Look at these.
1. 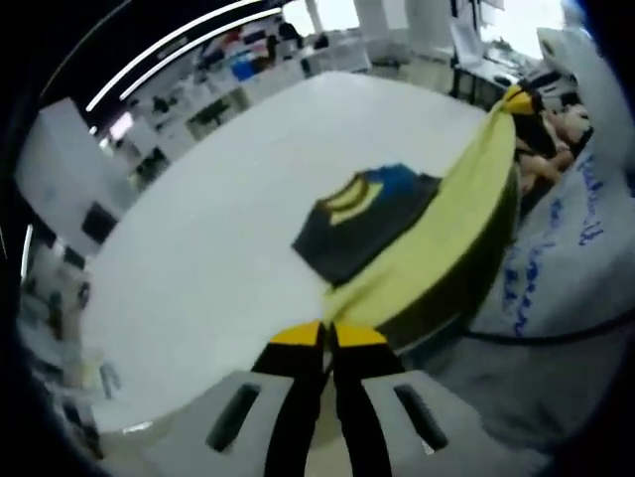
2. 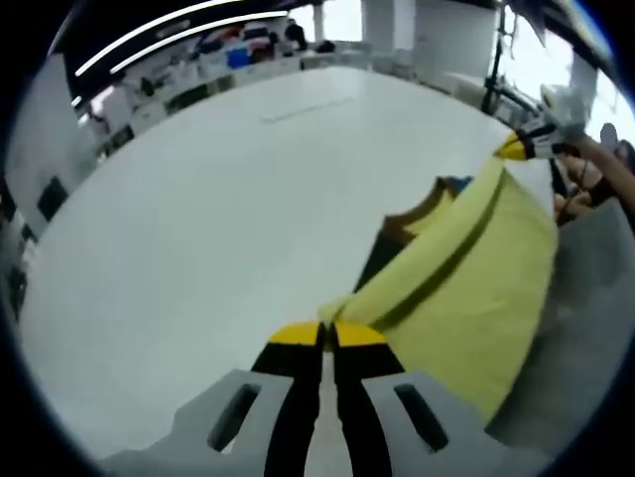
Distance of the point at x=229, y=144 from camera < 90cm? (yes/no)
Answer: yes
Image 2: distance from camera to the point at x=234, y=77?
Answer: approximately 156.7cm
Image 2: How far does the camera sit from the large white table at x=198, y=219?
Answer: approximately 23.6cm
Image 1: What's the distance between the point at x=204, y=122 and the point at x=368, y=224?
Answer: approximately 336.7cm
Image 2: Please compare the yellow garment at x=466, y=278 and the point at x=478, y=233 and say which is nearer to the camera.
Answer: the yellow garment at x=466, y=278
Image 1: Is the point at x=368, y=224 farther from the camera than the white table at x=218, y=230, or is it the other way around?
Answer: the white table at x=218, y=230
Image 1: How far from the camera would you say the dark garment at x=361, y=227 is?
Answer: approximately 41.4cm
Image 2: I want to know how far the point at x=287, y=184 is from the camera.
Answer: approximately 26.6cm
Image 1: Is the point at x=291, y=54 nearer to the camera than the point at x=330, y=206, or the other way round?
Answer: the point at x=330, y=206
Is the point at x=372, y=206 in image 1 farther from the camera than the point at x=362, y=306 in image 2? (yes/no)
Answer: yes
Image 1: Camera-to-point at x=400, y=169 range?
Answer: approximately 47.5cm
